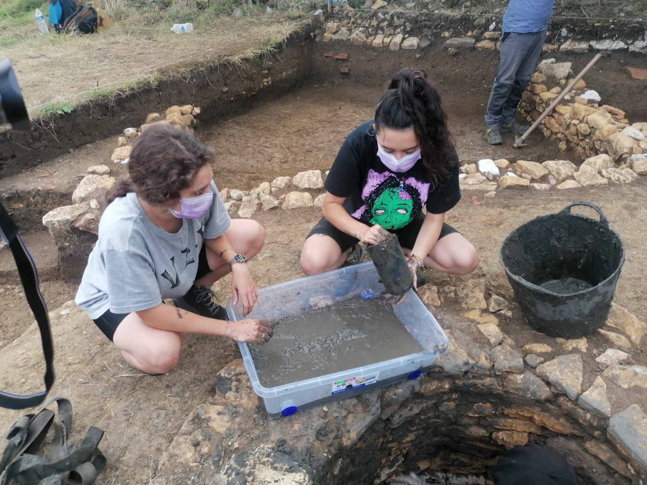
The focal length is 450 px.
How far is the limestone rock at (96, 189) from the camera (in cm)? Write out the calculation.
Edge pixels: (72, 202), (113, 177)
Real size ~ 38.8 cm
Size in the image = sqrt((113 - 72)**2 + (202 - 177)**2) = 48 px
Depth = focal length * real size / size in the image = 450 * 38.8 / 48 = 363.8 cm
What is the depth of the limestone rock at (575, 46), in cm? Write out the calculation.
Edge pixels: (559, 46), (589, 47)
Real size ~ 32.8 cm
Size in the image = sqrt((589 - 559)**2 + (47 - 46)**2) = 30 px
Depth = focal length * real size / size in the image = 450 * 32.8 / 30 = 492.0 cm
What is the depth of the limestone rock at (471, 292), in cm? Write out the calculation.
Edge pixels: (456, 294), (485, 294)
Real size ~ 15.0 cm
Size in the image = 485 - 456 = 29 px
Depth = focal length * real size / size in the image = 450 * 15.0 / 29 = 232.8 cm
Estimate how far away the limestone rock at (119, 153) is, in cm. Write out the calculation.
Edge pixels: (111, 156), (130, 152)
Real size ~ 18.7 cm
Size in the image = sqrt((130 - 111)**2 + (156 - 152)**2) = 19 px
Depth = focal length * real size / size in the image = 450 * 18.7 / 19 = 442.9 cm
